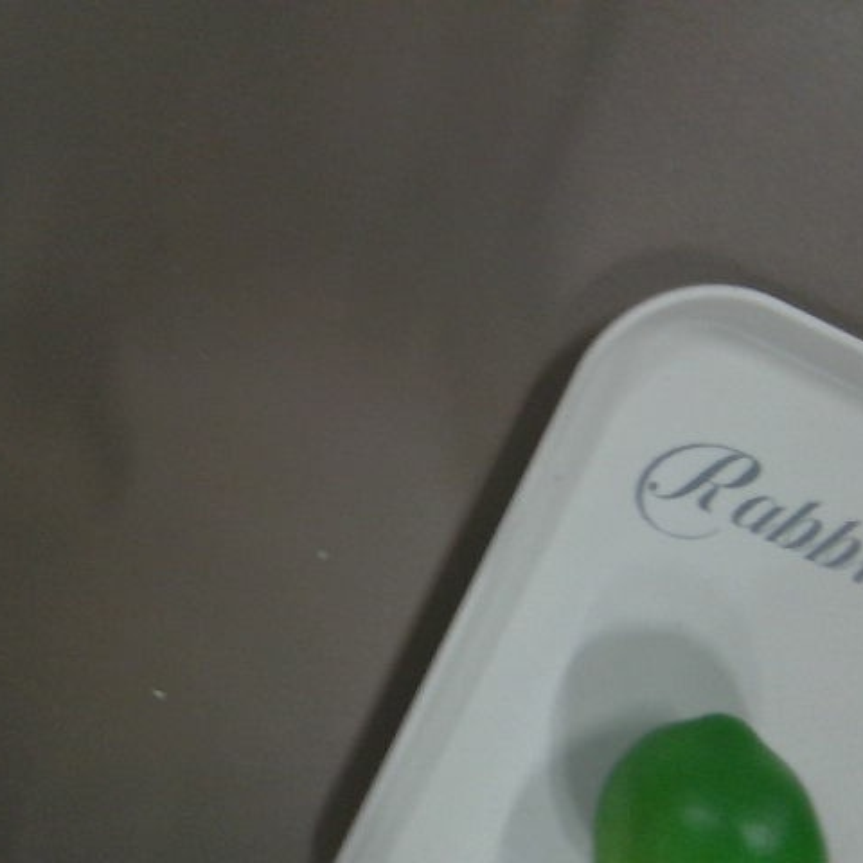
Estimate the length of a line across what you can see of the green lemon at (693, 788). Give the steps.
Real size ~ 4.6 cm
Edges: (603, 788), (802, 788)
Apparent size = 802 - 603 = 199 px
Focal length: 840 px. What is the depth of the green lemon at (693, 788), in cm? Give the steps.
Depth = focal length * real size / apparent size = 840 * 4.6 / 199 = 19.4 cm
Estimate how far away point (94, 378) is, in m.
0.225
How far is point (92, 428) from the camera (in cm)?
22.8
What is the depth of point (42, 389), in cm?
22.7
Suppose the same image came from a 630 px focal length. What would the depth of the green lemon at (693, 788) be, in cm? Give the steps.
Depth = focal length * real size / apparent size = 630 * 4.6 / 199 = 14.6 cm
